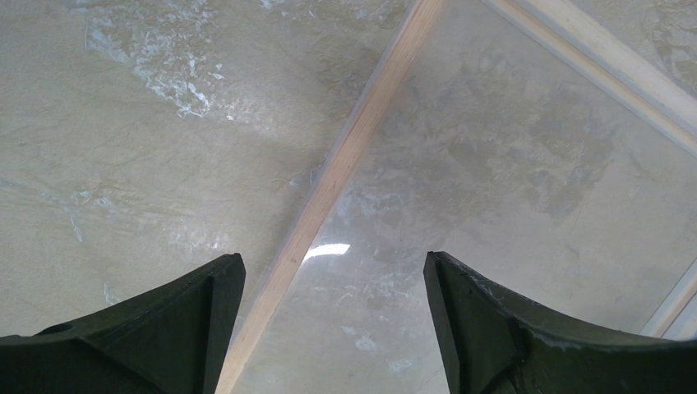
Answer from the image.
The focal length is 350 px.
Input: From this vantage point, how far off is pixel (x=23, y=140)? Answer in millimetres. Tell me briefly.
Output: Roughly 204 mm.
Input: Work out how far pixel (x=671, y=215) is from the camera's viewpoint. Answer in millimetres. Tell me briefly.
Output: Approximately 280 mm.
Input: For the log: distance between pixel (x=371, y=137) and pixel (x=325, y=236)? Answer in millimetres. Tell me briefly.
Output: Somewhere around 75 mm.
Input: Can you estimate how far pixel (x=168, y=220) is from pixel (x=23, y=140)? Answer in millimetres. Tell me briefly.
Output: It comes to 90 mm.
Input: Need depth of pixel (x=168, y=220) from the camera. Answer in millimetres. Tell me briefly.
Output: Around 227 mm.
